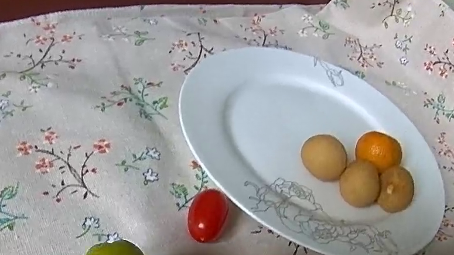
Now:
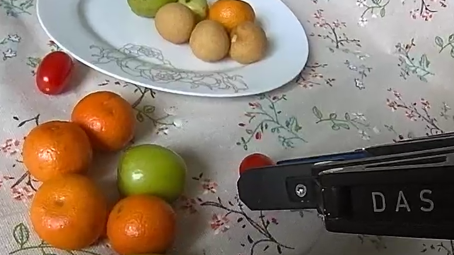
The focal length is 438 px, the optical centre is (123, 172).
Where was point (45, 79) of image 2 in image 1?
[200, 226]
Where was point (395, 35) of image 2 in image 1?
out of view
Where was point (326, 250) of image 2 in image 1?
out of view
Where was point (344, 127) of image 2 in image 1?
out of view
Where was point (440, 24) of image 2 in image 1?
out of view
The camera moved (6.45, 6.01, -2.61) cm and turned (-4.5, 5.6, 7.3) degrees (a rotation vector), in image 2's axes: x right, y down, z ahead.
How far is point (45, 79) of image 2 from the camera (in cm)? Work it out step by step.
In image 1: (200, 226)
Lens distortion: small
Without the rotation = (200, 226) rotated by (4.5, -5.6, -7.3) degrees = (160, 184)
Parallax in x = 160 - 45 = 115 px
Pixels from centre = 160 - 123 = 37 px
Depth = (focal length * move right - pixels from centre * move ahead) / parallax = (438 * 6.45 - 37 * (-2.61)) / 115 = (2825.1 - (-96.57)) / 115 = 2921.67 / 115 = 25.4 cm
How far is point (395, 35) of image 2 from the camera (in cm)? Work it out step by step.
In image 1: out of view, so can't triangulate
Depth: about 33.8 cm
